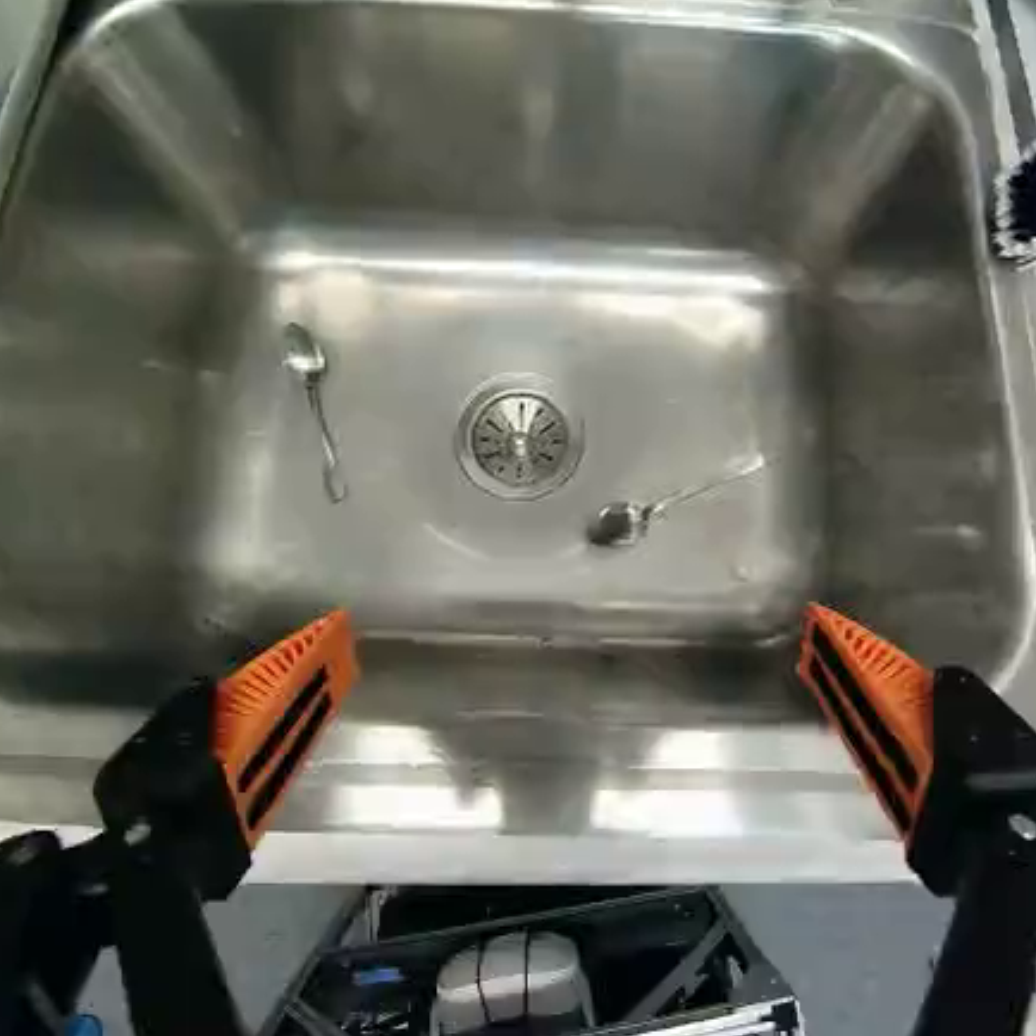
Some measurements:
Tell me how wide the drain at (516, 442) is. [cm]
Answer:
Roughly 10.2 centimeters.
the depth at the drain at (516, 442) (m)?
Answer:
Roughly 0.491 meters.
